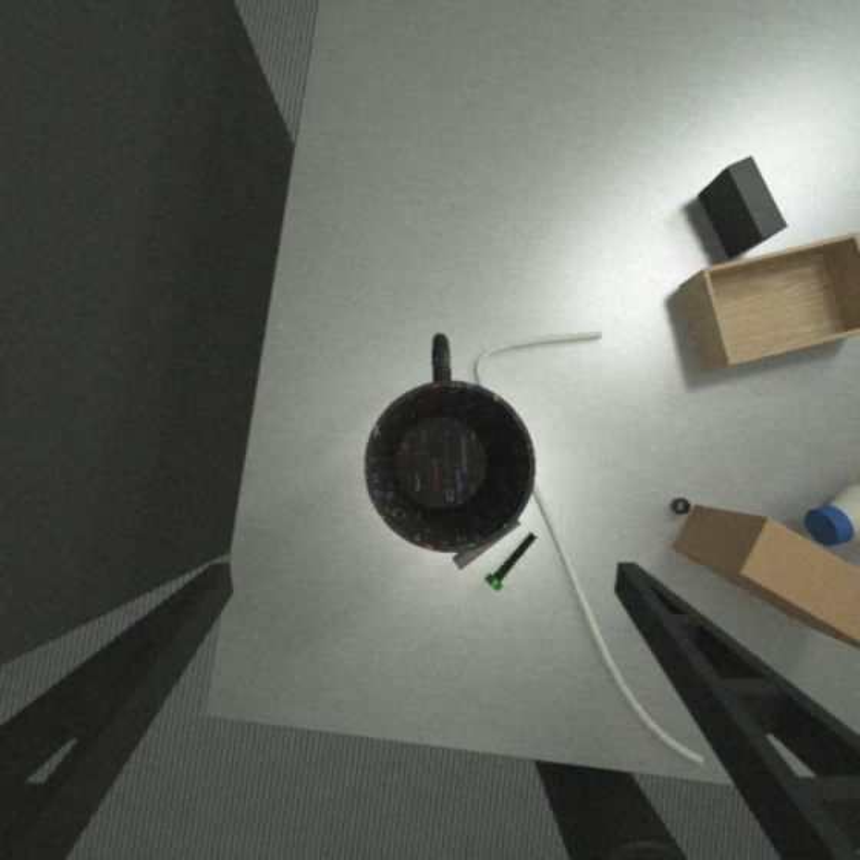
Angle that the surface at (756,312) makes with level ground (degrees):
0 degrees
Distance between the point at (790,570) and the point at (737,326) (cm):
20.8 cm
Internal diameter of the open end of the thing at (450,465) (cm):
9.2 cm
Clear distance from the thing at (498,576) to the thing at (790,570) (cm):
11.5 cm
